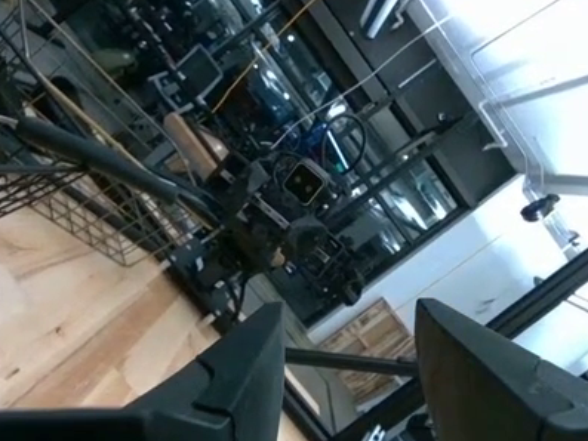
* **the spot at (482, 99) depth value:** 5.08 m
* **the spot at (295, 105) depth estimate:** 4.97 m
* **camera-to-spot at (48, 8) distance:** 4.53 m
